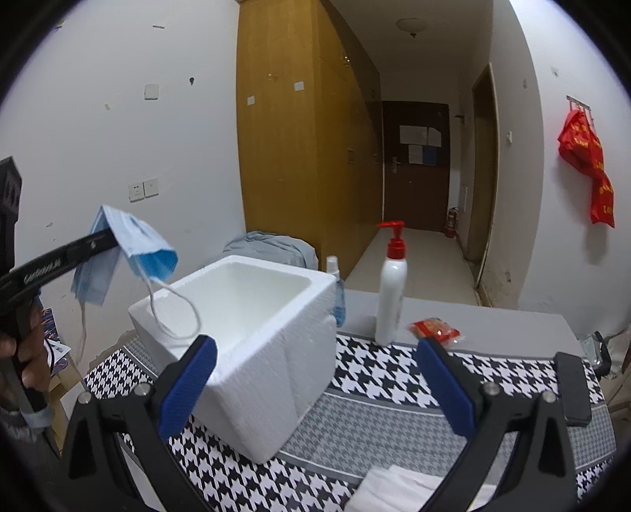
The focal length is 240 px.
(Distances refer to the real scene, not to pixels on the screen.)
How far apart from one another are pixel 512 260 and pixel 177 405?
1694 mm

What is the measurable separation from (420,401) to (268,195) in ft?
4.903

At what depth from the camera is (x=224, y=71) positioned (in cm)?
112.0

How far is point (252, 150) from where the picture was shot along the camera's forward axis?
143.3cm

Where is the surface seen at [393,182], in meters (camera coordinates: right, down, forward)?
(1.214, -1.340, 3.471)

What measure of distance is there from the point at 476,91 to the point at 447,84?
126.7 cm

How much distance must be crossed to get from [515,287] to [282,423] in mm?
1494

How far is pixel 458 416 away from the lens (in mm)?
61

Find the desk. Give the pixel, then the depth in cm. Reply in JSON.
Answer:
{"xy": [378, 417], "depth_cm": 25.4}

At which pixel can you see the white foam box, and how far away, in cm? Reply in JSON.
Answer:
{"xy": [252, 335], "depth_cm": 17.6}

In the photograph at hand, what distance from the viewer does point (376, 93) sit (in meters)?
2.618

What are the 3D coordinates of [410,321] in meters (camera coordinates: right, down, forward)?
(0.179, 0.102, 0.426)

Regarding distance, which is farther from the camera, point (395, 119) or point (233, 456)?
point (395, 119)

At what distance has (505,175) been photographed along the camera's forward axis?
1254mm

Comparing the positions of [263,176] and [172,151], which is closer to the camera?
[172,151]

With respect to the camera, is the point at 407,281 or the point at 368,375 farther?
the point at 407,281

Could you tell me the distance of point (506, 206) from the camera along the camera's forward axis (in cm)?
127.2

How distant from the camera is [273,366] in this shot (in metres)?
0.181

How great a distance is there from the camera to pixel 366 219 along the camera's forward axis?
105.79 inches
